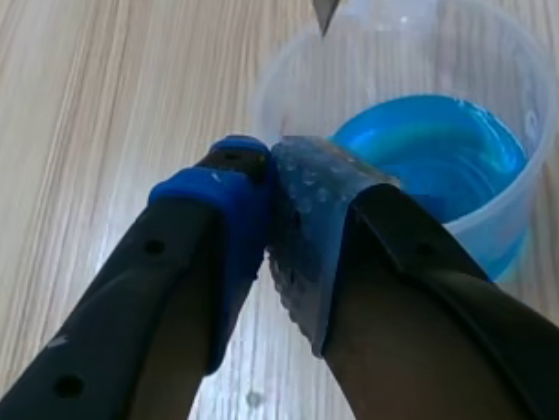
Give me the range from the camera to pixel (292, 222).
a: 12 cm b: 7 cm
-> a
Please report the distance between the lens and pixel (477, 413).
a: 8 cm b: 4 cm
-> a
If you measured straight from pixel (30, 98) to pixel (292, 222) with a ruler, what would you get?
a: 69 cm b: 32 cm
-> b
